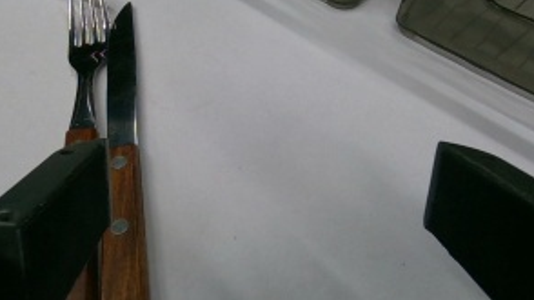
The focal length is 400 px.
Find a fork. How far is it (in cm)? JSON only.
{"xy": [88, 15], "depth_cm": 22.9}
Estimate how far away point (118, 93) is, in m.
0.179
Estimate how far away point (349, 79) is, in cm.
18.1
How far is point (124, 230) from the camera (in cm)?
13.3
